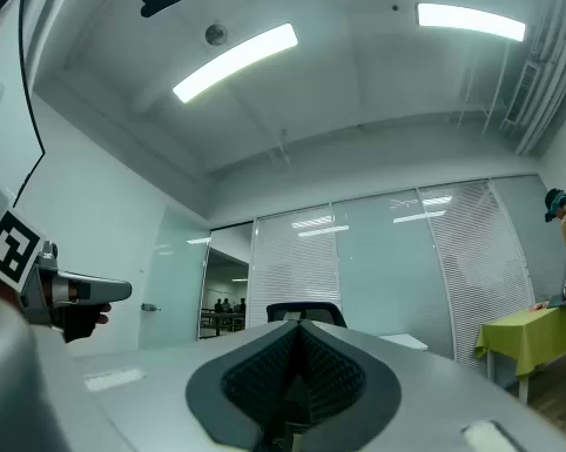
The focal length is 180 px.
Query: the camera and the spot at pixel 298,247 more than 2.6 meters apart? (yes/no)
Result: No.
Query: Which is nearer to the camera, would you say: the spot at pixel 310,137 or the spot at pixel 154,329?
Result: The spot at pixel 154,329.
Query: Is the spot at pixel 220,187 nearer the camera than the spot at pixel 187,298 is? (yes/no)
Result: No.
Query: How far into the scene is the spot at pixel 215,218, counting from the camera, in m?
Result: Approximately 2.9 meters.
Query: Tell me the distance from the viewpoint to the spot at pixel 251,227. Give it in m.
Result: Approximately 2.6 meters.
